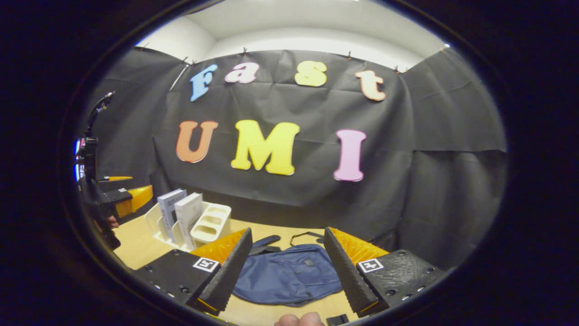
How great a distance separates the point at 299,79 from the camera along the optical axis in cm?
69.7

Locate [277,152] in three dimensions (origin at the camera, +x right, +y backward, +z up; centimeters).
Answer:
(-4.4, -75.7, 14.2)

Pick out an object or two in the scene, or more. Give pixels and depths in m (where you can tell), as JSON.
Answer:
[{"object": "rack", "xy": [198, 221]}, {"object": "blue schoolbag", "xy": [289, 274], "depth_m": 0.401}]

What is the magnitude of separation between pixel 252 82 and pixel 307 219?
99.1 centimetres

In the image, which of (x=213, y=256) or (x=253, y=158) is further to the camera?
(x=253, y=158)

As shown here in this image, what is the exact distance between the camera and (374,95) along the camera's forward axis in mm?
628

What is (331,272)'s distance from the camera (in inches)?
15.33

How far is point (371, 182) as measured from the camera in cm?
71.8

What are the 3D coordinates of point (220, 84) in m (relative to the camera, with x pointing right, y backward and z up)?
(-0.439, -0.744, 0.703)

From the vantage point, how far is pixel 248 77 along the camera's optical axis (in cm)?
72.3

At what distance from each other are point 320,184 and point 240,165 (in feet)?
1.461

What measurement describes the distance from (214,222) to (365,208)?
762mm

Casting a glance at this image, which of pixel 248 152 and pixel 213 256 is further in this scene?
pixel 248 152

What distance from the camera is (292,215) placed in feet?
2.638

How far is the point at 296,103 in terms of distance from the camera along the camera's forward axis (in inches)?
28.38

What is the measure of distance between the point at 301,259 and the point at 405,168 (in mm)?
772

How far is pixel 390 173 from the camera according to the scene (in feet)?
2.252
